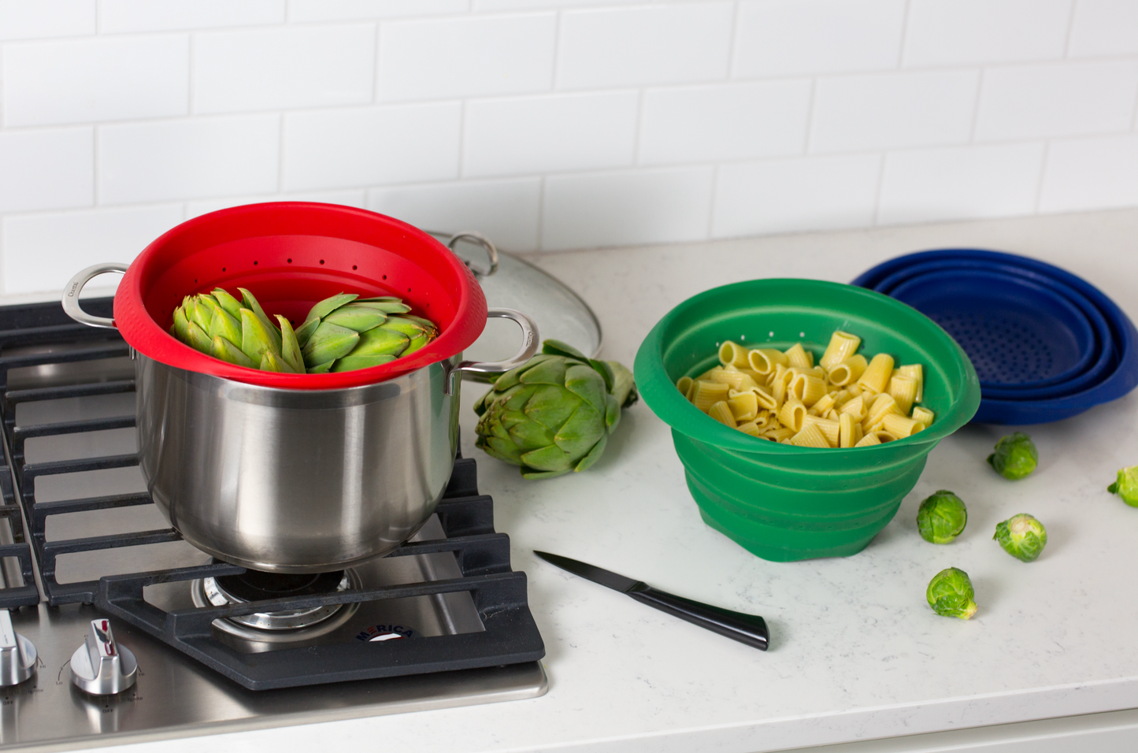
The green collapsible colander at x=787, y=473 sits 1.19 meters from the camera.
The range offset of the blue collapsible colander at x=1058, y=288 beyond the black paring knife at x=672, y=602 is 0.31 meters.
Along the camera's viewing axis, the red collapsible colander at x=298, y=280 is 1.21 meters out.
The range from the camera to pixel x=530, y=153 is 1.53 meters.
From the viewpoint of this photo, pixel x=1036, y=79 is 1.62 meters away.
